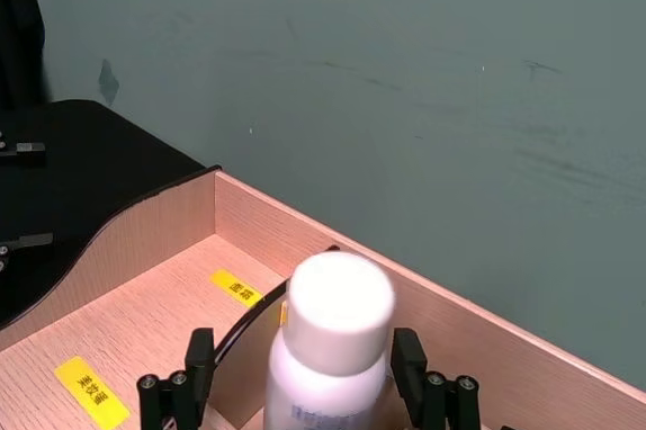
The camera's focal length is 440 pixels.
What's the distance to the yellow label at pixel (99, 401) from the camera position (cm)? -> around 21.7 centimetres
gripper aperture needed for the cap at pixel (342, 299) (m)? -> around 0.033 metres
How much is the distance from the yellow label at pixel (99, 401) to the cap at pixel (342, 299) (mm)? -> around 150 millimetres
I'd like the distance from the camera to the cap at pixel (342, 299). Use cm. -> around 14.0 centimetres
